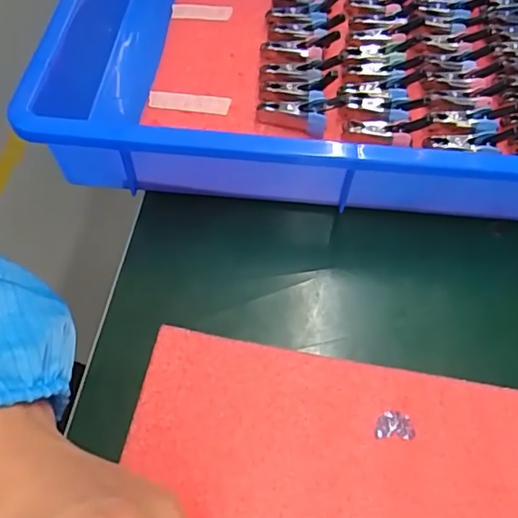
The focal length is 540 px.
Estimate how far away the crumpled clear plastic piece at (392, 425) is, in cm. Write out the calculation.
Edge pixels: (374, 429), (414, 429)
Physical size ≈ 2.3 cm
Size in the image = 414 - 374 = 40 px
Distance = focal length × physical size / size in the image = 540 × 2.3 / 40 = 31.1 cm
